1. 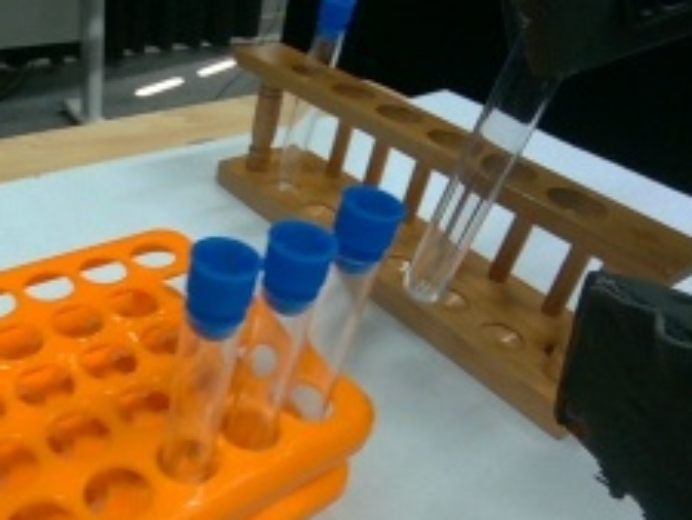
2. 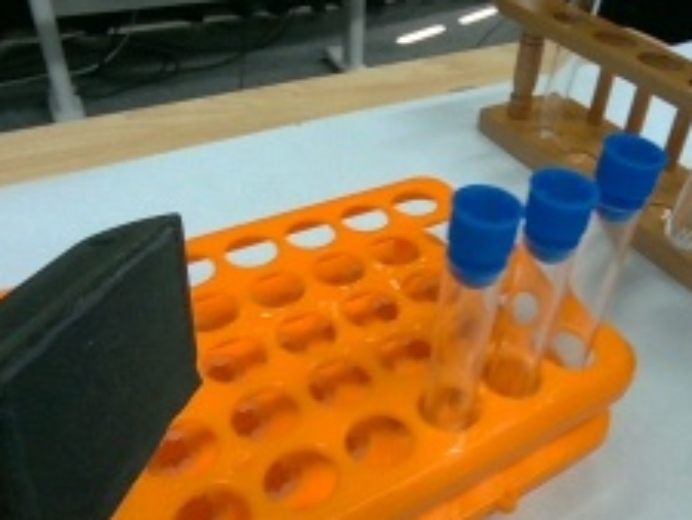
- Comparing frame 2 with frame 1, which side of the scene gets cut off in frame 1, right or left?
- left
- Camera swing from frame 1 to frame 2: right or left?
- left
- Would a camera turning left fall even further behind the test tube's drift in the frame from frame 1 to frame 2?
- yes
